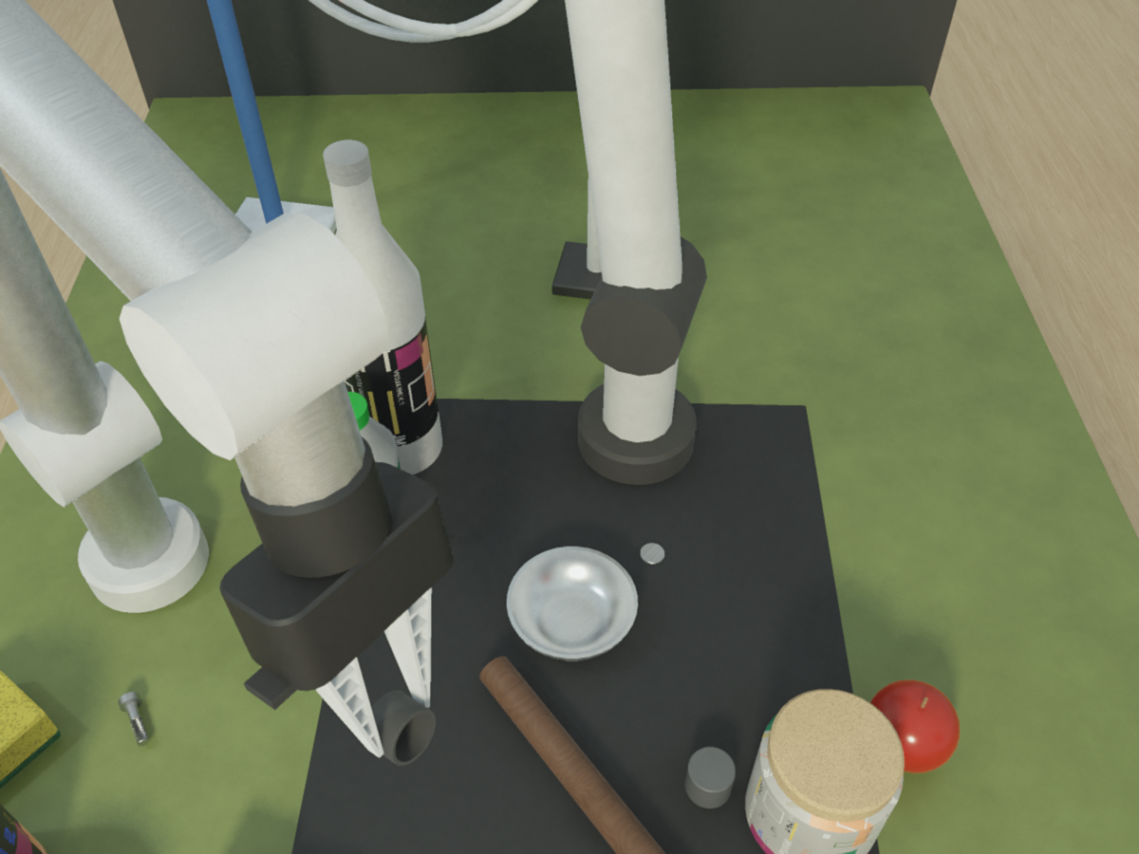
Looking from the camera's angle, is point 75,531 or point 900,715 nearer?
point 900,715

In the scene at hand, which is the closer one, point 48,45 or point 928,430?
point 48,45

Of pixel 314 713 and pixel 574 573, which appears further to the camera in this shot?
pixel 574 573

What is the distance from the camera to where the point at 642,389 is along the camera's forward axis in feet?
2.78

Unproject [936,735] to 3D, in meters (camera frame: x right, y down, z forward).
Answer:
(0.242, 0.204, 0.702)

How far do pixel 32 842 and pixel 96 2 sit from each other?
267.7 centimetres

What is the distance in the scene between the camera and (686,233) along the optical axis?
44.91 inches

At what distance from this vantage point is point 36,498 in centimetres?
90.2

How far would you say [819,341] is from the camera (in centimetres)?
103.0

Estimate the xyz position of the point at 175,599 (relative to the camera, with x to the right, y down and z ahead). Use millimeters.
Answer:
(-308, 134, 828)

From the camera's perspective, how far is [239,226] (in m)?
0.42

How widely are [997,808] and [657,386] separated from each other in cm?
38.7

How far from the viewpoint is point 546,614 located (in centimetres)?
81.9

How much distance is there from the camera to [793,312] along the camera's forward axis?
105.7cm

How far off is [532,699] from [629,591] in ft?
0.38

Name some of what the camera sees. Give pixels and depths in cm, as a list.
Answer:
- cap (394,721): 58.0 cm
- jar (824,776): 63.1 cm

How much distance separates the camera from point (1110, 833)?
711mm

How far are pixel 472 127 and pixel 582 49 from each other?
2.136ft
